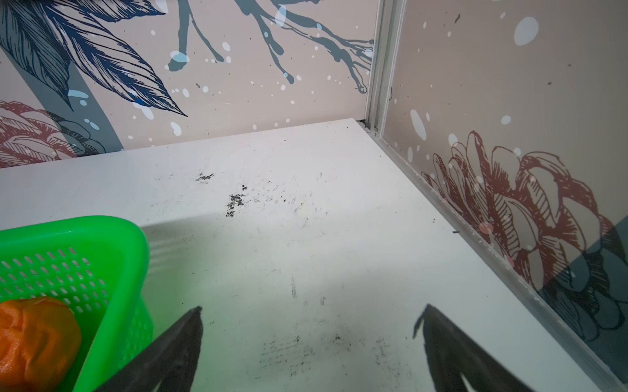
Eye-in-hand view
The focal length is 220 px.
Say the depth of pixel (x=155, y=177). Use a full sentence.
The distance from the camera to pixel (x=155, y=177) is 38.7 centimeters.
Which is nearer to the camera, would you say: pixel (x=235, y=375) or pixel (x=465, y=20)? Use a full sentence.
Of pixel (x=465, y=20) and pixel (x=235, y=375), the one nearer the lens is pixel (x=235, y=375).
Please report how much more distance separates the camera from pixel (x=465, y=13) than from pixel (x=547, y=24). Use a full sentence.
Along the viewing axis, pixel (x=465, y=13) lies beyond pixel (x=547, y=24) by 7.8 centimeters.
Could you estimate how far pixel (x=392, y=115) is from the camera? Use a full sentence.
The image puts pixel (x=392, y=115) at a depth of 50.7 centimeters.
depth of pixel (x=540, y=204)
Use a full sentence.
From the look of it, pixel (x=540, y=204) is 24.7 centimeters from the camera.
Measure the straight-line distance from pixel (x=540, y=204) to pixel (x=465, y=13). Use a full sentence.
Between pixel (x=540, y=204) and pixel (x=465, y=13), the distance is 24.3 centimeters.
